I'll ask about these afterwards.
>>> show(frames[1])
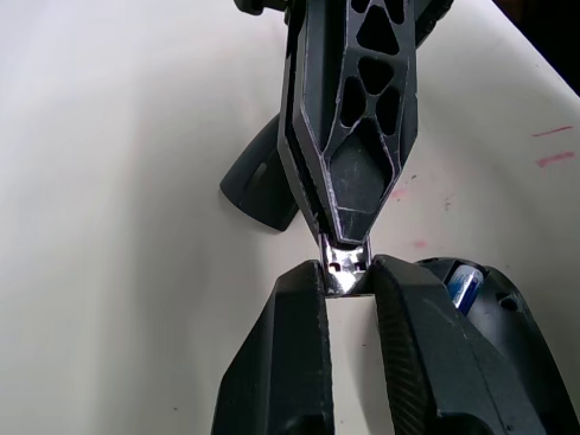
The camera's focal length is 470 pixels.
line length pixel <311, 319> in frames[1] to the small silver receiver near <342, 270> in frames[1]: 2.3 cm
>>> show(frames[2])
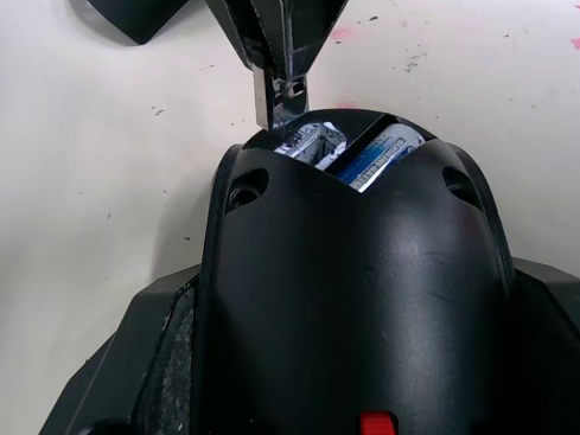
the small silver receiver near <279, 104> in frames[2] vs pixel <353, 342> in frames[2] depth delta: 2.6 cm
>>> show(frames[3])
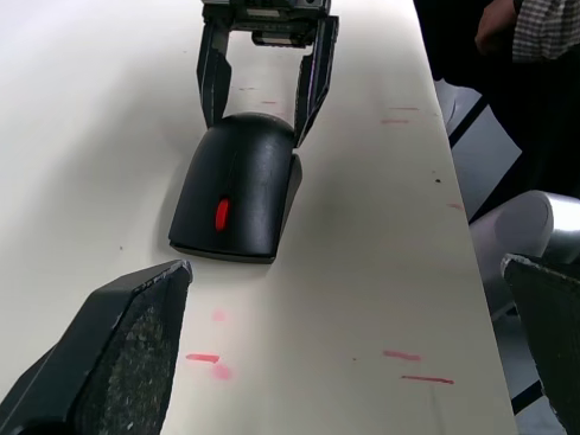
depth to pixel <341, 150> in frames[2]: 10.3 cm
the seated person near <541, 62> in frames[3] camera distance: 86.0 cm
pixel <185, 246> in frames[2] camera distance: 11.0 cm
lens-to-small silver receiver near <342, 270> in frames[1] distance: 9.5 cm
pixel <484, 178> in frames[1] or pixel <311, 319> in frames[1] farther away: pixel <484, 178> in frames[1]
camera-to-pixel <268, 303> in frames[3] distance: 22.3 cm
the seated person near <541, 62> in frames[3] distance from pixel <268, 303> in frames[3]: 86.5 cm
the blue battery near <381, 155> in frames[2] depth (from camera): 9.9 cm
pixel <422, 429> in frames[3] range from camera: 17.8 cm
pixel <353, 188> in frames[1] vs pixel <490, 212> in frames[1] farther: pixel <490, 212> in frames[1]
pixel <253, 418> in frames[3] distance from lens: 18.3 cm
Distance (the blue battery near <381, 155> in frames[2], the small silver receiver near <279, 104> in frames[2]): 2.4 cm
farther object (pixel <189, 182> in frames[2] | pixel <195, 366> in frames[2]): pixel <189, 182> in frames[2]
